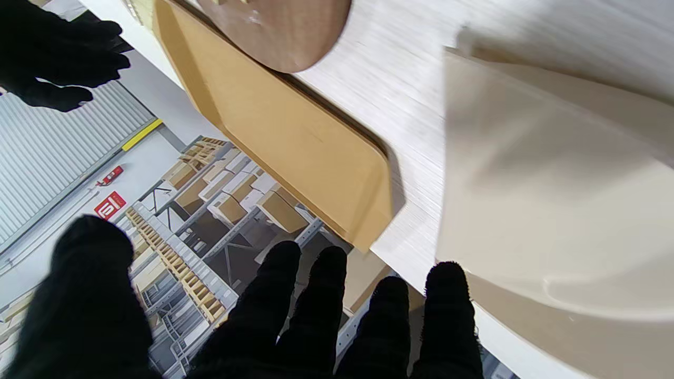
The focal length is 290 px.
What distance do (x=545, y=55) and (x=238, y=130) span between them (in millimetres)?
429

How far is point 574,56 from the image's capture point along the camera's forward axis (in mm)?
127

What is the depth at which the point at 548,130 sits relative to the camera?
0.159 meters

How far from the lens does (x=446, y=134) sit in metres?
0.210

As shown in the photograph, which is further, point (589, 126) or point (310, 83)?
point (310, 83)

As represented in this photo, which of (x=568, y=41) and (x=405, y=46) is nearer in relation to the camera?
(x=568, y=41)

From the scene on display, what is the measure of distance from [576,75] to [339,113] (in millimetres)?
192

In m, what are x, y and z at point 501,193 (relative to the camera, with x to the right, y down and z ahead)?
(0.129, -0.002, 0.212)

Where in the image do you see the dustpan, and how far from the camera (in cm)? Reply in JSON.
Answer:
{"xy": [553, 185], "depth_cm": 17.9}

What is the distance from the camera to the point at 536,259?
0.226m

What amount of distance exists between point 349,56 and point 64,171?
0.884 meters

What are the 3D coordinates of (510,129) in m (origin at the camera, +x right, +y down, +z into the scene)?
(0.111, -0.040, 0.174)

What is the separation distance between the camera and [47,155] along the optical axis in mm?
757

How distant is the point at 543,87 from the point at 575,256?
127 millimetres

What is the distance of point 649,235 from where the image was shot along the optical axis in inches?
6.13

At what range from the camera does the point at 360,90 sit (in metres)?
0.249

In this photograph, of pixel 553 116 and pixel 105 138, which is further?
pixel 105 138

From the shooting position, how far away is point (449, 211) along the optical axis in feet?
0.875
